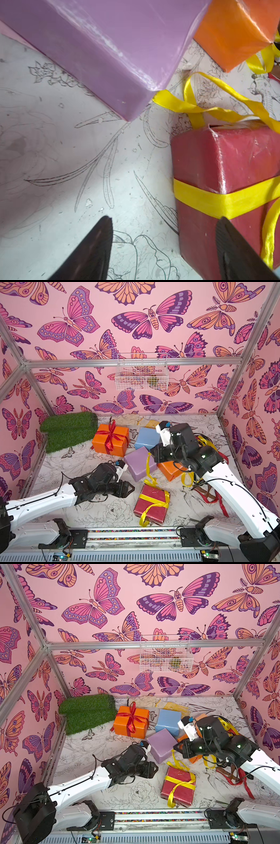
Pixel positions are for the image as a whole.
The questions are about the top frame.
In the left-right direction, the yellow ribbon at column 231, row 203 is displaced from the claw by 6 cm to the right.
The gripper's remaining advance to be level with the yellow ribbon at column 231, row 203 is 5 cm.
